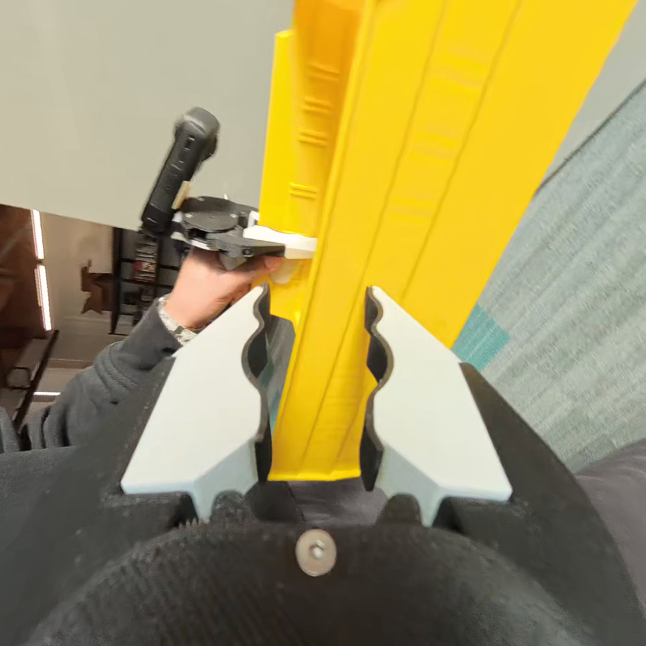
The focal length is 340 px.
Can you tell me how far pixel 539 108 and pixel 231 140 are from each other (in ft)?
2.656

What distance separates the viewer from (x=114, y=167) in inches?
31.13

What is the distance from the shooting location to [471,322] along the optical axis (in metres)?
1.244

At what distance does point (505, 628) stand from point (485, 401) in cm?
4.5

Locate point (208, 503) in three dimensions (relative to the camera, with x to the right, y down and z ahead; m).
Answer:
(-0.022, 0.035, 0.065)

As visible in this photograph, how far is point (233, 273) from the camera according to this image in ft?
1.092

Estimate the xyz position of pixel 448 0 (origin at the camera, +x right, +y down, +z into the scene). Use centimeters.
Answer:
(4.2, -10.9, 11.4)

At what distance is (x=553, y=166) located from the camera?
1.001 metres

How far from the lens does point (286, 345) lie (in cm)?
224.3

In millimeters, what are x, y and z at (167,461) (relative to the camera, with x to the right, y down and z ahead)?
(-31, 27, 66)

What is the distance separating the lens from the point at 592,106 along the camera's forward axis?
2.869ft

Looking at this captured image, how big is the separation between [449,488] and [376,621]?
26mm

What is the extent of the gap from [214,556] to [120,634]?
1.3cm

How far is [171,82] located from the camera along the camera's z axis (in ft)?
2.246

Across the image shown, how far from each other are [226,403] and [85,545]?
34 mm

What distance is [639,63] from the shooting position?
807 millimetres

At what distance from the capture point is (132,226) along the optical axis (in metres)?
0.907

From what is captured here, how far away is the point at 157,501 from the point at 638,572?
26.5 centimetres
